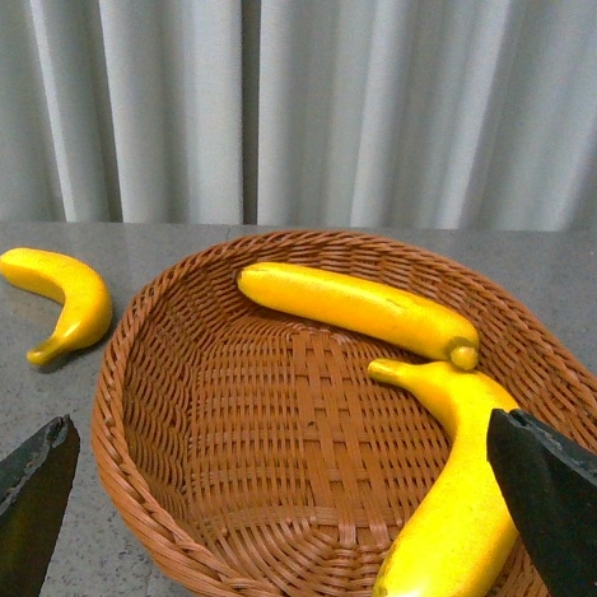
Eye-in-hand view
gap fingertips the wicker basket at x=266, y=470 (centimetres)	19.1
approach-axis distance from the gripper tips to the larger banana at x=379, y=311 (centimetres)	23.7
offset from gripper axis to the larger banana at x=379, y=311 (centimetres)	10.1 right, then 11.1 down
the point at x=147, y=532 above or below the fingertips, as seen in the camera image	below
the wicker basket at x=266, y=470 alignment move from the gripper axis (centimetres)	1.4 right, then 14.6 down
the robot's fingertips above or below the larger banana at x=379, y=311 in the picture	below
